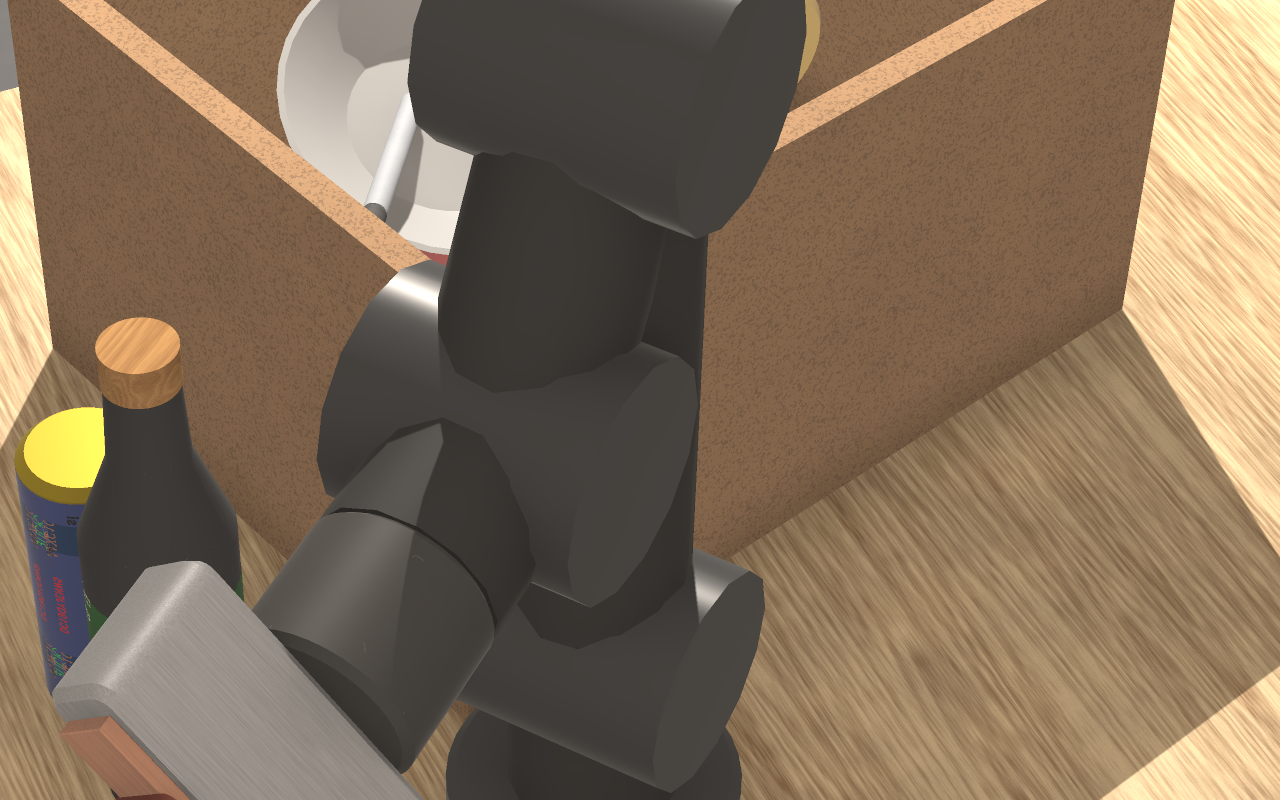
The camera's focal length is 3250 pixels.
Input: Give the 3D distance separating the surface at (x=764, y=695) and the pen seen at (x=392, y=160). No need to be exact.
Output: roughly 0.3 m
Input: the depth at the pen seen at (x=392, y=160)? No need to be exact.
Output: Around 1.4 m.
Input: Find out if the surface at (x=232, y=22) is farther than 2 m from the camera
Output: no
Input: What's the depth of the surface at (x=764, y=695) in this frame? No need to be exact.
Output: Looks like 1.3 m.
Input: Which has the lower depth value, the surface at (x=669, y=90) or the surface at (x=990, y=270)?
Output: The surface at (x=669, y=90) is nearer the lens.
